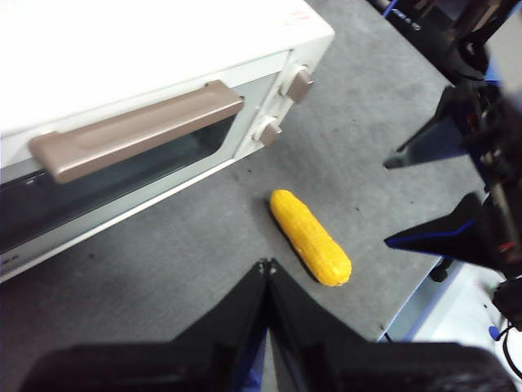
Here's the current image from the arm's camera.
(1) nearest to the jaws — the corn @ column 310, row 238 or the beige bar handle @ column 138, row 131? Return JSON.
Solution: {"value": "beige bar handle"}
